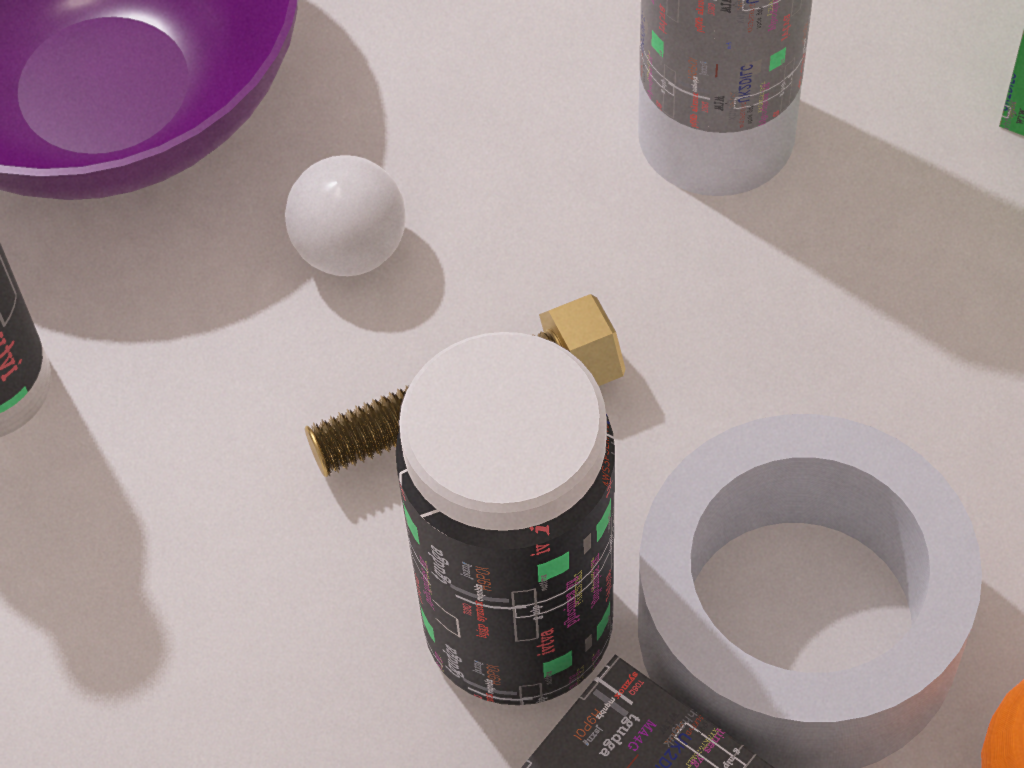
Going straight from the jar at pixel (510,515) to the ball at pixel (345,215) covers 20.7 centimetres.
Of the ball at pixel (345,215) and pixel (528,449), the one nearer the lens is pixel (528,449).
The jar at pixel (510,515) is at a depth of 63.3 centimetres.
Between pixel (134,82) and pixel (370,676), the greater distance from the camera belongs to pixel (134,82).
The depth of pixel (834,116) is 87.0 centimetres.
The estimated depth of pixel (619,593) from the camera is 77.3 centimetres.
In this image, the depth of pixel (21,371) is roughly 79.2 centimetres.
